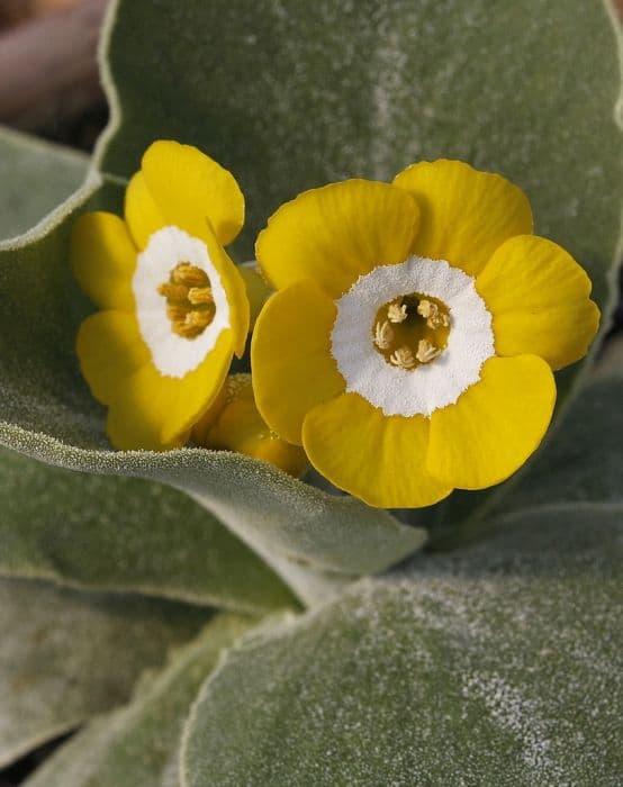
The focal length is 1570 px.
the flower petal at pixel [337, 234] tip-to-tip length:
0.5 inches
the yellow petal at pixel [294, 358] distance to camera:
4.7 inches
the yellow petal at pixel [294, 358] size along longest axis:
0.5 inches
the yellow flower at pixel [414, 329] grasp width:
1.0 inches
